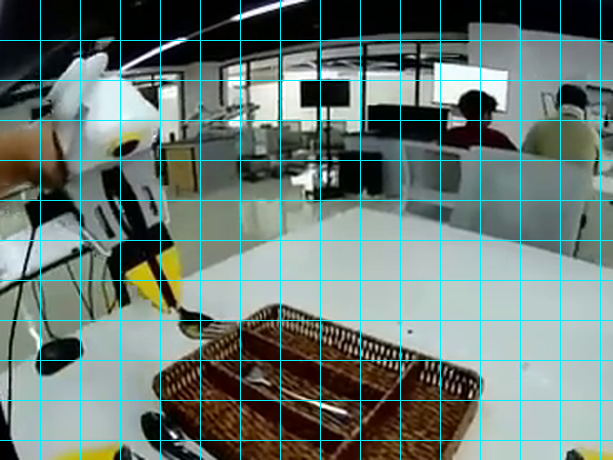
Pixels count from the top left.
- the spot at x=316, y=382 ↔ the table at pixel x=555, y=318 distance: 19.5 in
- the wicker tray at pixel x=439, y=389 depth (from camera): 17.5 in
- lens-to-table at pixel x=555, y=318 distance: 23.9 in
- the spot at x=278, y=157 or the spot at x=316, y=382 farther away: the spot at x=278, y=157
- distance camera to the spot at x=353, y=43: 213.3 in
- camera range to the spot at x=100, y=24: 164.2 in
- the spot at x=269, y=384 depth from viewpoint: 18.8 in
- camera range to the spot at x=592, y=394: 15.5 in
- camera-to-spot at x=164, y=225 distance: 11.7 in
